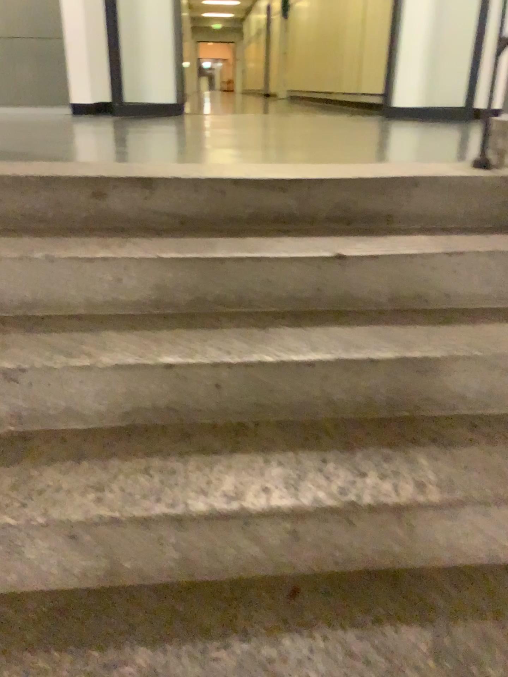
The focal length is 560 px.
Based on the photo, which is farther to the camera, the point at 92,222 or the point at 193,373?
the point at 92,222

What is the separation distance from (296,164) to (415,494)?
1.26 m

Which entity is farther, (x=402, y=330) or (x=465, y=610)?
(x=402, y=330)

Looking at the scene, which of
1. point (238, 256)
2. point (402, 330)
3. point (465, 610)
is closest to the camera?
point (465, 610)

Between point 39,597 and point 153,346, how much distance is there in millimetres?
550

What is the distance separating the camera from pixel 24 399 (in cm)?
123

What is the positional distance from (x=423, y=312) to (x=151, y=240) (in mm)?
771

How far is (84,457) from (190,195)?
2.84 ft

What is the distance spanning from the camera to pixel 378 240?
1.57 meters

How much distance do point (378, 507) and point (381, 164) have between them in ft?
4.37

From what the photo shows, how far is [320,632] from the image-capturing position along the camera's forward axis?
975 millimetres

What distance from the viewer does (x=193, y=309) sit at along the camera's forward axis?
149 centimetres

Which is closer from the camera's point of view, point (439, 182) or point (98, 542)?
point (98, 542)

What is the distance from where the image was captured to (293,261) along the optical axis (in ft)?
4.84

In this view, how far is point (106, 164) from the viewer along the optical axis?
1817 mm

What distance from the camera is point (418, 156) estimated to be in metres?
2.42

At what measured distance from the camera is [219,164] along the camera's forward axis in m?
1.89

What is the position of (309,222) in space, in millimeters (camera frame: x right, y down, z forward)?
(172, -331, 1689)

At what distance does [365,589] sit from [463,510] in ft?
0.79

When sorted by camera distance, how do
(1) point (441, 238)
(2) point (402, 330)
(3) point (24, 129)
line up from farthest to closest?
(3) point (24, 129)
(1) point (441, 238)
(2) point (402, 330)

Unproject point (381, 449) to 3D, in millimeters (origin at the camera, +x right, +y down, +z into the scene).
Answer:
(279, 258, 1211)

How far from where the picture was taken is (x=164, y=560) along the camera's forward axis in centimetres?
105

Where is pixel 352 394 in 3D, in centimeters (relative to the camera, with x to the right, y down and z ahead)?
(23, 15, 131)
